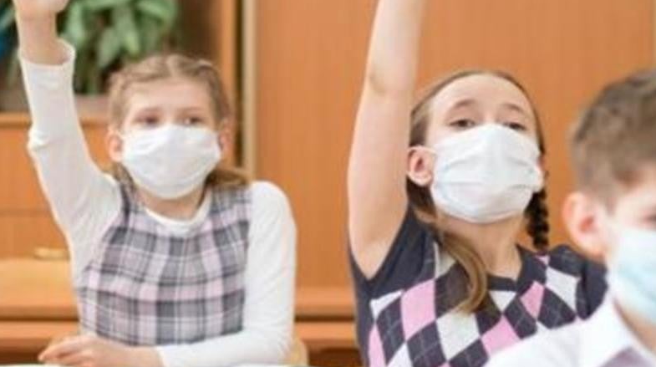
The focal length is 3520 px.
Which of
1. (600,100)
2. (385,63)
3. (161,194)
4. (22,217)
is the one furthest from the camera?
(22,217)

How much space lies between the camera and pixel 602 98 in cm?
305

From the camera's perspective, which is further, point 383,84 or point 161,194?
point 161,194

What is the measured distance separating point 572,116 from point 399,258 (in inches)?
221

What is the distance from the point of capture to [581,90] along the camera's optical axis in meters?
10.1

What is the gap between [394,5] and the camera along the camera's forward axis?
160 inches

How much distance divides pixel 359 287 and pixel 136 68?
5.21ft

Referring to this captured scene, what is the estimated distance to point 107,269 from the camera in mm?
5807

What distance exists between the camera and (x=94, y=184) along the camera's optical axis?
226 inches

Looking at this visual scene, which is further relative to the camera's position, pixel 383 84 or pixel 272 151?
pixel 272 151

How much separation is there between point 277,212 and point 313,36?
394 cm

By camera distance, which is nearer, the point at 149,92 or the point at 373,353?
the point at 373,353

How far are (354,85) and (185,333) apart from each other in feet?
13.3

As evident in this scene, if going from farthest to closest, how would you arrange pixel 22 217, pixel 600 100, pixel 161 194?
pixel 22 217 > pixel 161 194 > pixel 600 100

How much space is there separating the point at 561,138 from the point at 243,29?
39.6 inches

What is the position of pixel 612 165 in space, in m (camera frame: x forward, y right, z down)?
(2.96, 0.24, -0.01)

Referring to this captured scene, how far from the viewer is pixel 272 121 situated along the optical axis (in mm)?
9815

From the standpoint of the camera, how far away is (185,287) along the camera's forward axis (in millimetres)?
5811

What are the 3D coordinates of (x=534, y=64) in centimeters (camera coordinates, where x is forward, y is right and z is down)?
(999, 59, -34)

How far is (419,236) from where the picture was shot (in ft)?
14.3

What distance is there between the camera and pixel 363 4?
9818 mm

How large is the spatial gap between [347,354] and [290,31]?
3.24 m

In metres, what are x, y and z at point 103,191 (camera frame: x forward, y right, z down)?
(5.79, -0.37, 0.01)
